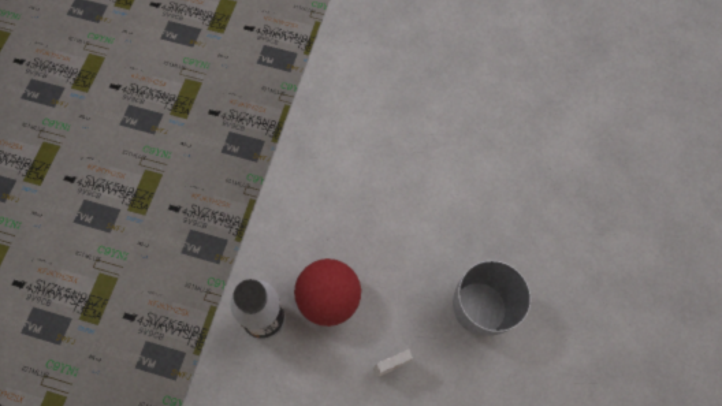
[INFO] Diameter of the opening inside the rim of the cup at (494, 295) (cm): 7.1 centimetres
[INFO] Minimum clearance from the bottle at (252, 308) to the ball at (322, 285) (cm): 1.5 centimetres
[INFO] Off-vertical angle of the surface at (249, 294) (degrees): 90°
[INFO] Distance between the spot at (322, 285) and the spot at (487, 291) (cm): 19.6 centimetres
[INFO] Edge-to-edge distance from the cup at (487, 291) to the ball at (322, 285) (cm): 9.8 centimetres
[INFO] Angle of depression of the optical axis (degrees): 68°
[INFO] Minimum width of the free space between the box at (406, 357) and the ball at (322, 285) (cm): 5.4 centimetres
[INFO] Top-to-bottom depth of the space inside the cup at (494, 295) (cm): 6.5 centimetres
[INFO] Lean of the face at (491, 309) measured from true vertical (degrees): 90°
